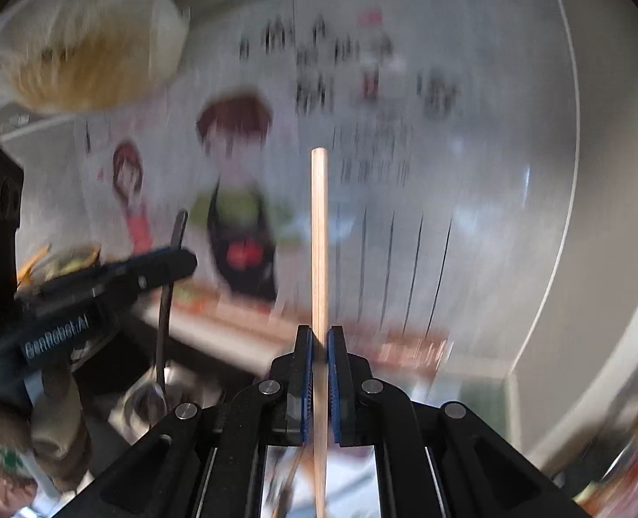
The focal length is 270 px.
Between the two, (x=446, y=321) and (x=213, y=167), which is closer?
(x=446, y=321)

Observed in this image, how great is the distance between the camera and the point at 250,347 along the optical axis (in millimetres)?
564

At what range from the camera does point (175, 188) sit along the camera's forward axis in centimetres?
50.5

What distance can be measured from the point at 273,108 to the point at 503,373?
1.951ft

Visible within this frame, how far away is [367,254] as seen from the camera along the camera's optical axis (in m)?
0.403

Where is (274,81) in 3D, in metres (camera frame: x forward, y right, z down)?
(0.336, -0.066, -0.263)

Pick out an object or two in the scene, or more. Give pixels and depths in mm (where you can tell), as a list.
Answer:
- spoon (163,330): 183 mm
- wooden chopstick (320,246)

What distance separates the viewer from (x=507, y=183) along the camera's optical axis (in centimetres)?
27.9

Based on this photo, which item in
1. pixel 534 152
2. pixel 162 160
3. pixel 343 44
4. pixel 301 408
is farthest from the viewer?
pixel 162 160

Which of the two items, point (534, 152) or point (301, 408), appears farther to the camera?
point (534, 152)

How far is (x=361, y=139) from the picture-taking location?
1.093 ft

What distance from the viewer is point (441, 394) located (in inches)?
16.40

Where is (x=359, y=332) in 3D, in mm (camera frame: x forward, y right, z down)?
(475, 72, 134)

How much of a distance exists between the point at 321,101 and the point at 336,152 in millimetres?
78

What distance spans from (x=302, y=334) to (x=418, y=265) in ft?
1.007

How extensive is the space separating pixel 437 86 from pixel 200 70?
1.293ft

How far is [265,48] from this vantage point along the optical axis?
31.5cm

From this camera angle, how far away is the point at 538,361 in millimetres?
288
